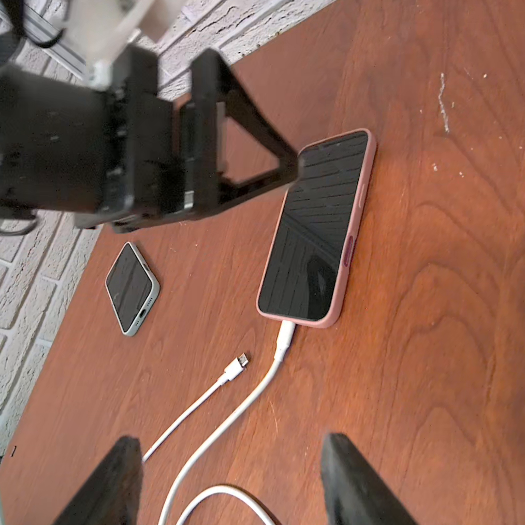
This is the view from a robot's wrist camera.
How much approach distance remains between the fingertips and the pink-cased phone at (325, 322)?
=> I'd say 131 millimeters.
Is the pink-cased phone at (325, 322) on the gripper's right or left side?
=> The answer is right.
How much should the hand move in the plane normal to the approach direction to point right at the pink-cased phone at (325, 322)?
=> Shift 60 millimeters right and 55 millimeters down.
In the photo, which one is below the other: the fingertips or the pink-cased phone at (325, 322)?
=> In the photo, the fingertips are below the pink-cased phone at (325, 322).
